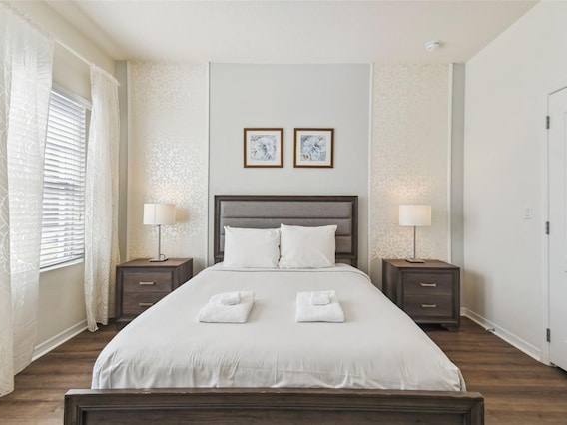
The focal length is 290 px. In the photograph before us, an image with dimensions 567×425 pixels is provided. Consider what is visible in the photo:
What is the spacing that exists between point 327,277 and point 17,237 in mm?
2345

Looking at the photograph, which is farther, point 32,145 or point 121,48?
point 121,48

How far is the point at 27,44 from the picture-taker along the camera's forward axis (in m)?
2.14

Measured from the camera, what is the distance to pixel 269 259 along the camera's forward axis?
284 cm

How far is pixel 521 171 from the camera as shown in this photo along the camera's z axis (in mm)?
2539

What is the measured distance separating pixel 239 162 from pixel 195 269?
136 cm

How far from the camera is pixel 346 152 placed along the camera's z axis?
11.0 feet

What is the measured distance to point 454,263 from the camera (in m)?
3.33

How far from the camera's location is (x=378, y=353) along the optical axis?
1.26 meters

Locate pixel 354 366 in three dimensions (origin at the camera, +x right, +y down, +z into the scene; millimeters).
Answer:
(307, 662, 1233)

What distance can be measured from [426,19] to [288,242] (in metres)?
2.37

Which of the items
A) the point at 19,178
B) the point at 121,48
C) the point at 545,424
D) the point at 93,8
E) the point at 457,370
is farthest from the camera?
the point at 121,48

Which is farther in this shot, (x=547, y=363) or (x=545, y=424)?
(x=547, y=363)

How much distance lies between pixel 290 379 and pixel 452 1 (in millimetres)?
2958

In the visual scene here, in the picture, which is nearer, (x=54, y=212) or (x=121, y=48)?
(x=54, y=212)

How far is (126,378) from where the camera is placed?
1.25 meters

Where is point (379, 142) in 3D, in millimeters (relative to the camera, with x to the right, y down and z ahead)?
(1123, -818, 3337)

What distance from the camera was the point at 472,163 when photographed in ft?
10.5

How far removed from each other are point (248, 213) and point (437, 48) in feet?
8.69

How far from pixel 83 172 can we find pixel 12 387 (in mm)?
1868

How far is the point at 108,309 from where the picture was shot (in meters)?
3.10

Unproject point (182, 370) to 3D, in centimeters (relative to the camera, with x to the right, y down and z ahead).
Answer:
(-43, 68, 125)

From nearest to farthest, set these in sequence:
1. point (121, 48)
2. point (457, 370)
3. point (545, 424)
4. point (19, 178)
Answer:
point (457, 370)
point (545, 424)
point (19, 178)
point (121, 48)
